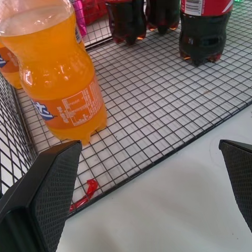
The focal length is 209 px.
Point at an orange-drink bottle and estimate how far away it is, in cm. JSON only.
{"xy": [59, 78], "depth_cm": 15.8}
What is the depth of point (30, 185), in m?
0.065
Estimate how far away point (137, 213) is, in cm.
15.5
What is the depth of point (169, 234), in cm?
14.2
